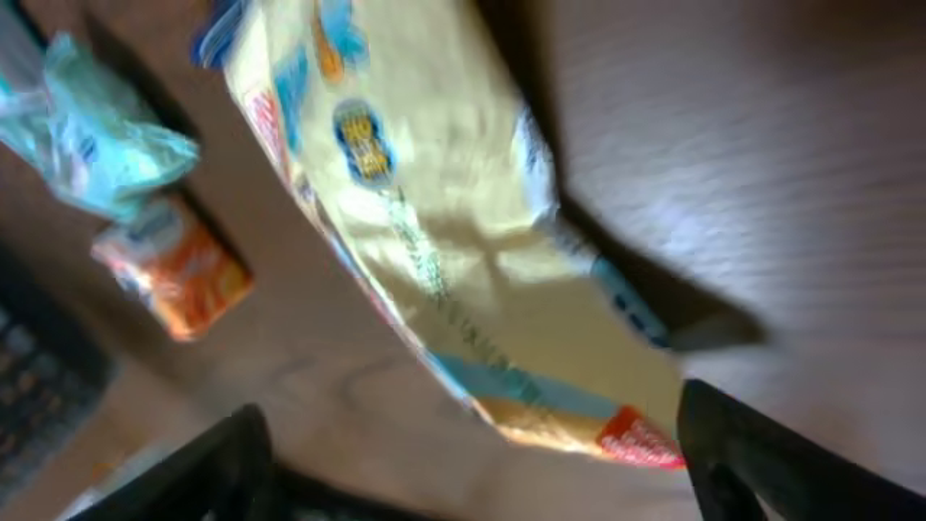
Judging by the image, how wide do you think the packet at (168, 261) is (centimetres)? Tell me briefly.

In reality, the packet at (168, 261) is 6.8 cm wide.

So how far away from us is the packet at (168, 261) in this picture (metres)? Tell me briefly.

The camera sees the packet at (168, 261) at a depth of 0.258 m.

